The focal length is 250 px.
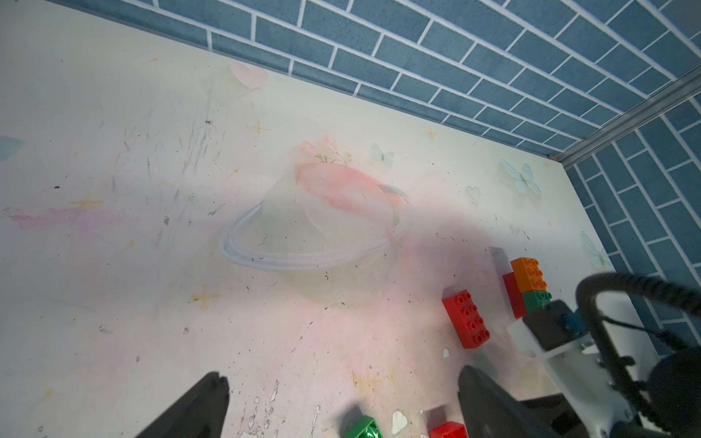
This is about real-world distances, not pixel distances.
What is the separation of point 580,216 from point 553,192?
8.7 cm

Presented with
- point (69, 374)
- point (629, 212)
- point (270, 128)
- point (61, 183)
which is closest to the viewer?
point (69, 374)

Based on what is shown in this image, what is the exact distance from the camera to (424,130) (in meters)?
0.470

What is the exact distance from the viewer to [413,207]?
38.2cm

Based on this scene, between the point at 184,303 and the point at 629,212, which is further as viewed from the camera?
the point at 629,212

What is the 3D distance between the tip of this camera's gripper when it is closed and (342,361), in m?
0.178

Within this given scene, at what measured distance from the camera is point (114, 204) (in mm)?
235

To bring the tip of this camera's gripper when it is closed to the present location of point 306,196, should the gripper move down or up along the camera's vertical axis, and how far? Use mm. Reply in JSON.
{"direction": "up", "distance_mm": 96}

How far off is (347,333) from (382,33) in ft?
1.332

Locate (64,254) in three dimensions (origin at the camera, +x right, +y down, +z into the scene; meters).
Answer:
(-0.236, 0.015, 0.208)

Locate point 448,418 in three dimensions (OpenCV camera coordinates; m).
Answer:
(0.119, 0.193, 0.275)

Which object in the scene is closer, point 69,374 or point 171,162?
point 69,374

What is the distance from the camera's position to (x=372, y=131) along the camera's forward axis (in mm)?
413

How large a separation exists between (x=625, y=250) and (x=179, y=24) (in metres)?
0.957

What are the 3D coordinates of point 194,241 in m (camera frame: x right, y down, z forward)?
(-0.150, 0.007, 0.249)

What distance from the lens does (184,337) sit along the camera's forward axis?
0.216 meters

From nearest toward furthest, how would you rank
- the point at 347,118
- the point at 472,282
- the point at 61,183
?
the point at 61,183 → the point at 472,282 → the point at 347,118

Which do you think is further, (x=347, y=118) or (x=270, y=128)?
(x=347, y=118)

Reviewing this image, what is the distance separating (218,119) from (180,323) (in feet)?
0.756

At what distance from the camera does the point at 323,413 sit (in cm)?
23.3

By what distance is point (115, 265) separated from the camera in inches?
8.59

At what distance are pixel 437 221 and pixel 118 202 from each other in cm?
39.8

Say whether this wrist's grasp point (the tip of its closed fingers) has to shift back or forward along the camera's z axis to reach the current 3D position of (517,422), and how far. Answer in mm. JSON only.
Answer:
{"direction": "back", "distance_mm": 33}

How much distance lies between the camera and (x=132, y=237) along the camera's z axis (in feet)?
0.756

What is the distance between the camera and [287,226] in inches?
11.48

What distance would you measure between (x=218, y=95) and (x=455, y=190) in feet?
1.292

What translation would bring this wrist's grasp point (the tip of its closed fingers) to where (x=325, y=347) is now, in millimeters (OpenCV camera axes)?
(-18, 59, 161)
